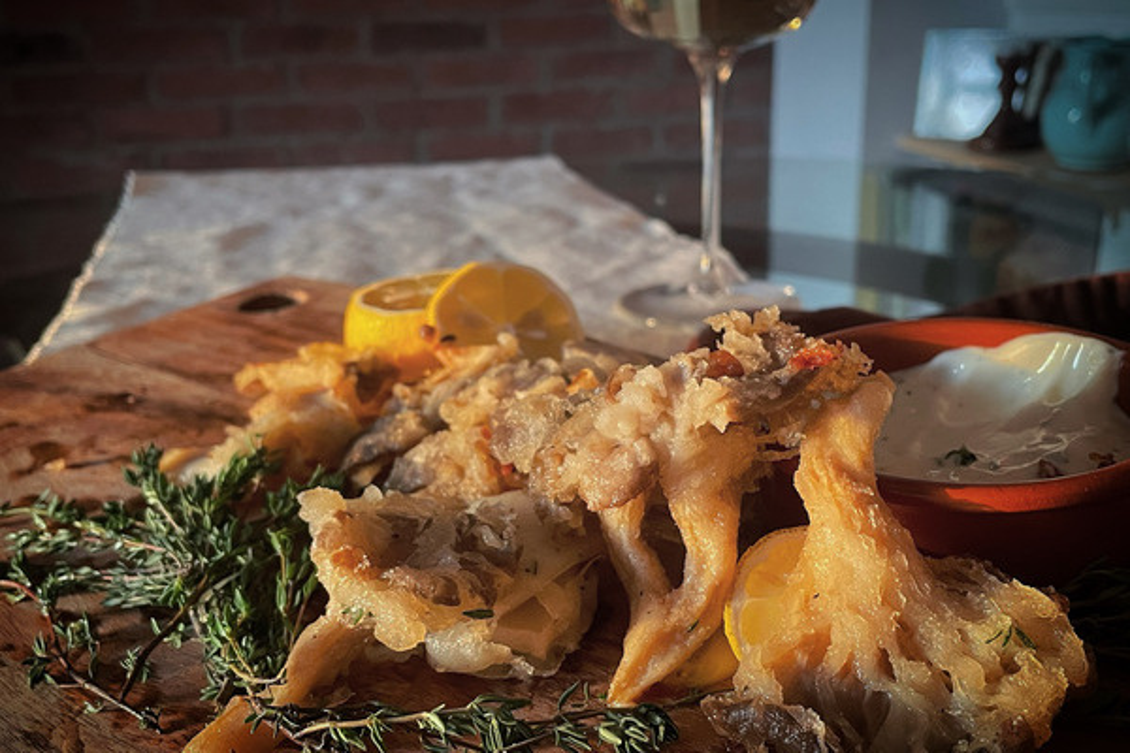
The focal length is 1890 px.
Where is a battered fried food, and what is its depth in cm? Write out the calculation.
Pixel: (688, 471)
Edges: (609, 697), (771, 309)
Apparent size = sqrt((771 - 609)**2 + (697 - 309)**2) = 420 px
Actual size ~ 11.9 cm
Depth = focal length * actual size / apparent size = 1890 * 11.9 / 420 = 53.5 cm
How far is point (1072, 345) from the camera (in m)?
0.61
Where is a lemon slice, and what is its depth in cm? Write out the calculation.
Pixel: (503, 309)
Edges: (432, 298), (579, 320)
Apparent size = sqrt((579 - 432)**2 + (320 - 298)**2) = 149 px
Actual size ~ 5.7 cm
Depth = focal length * actual size / apparent size = 1890 * 5.7 / 149 = 72.3 cm
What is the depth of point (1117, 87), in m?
1.01
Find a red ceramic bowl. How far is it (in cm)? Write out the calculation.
Pixel: (1004, 511)
Edges: (880, 322), (1080, 567)
Apparent size = sqrt((1080 - 880)**2 + (567 - 322)**2) = 316 px
Actual size ~ 9.2 cm
Depth = focal length * actual size / apparent size = 1890 * 9.2 / 316 = 55.0 cm
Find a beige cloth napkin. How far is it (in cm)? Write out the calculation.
Pixel: (370, 236)
Edges: (98, 247), (692, 241)
Apparent size = sqrt((692 - 98)**2 + (247 - 241)**2) = 594 px
Actual size ~ 32.8 cm
Depth = focal length * actual size / apparent size = 1890 * 32.8 / 594 = 104.4 cm
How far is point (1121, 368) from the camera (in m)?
0.60
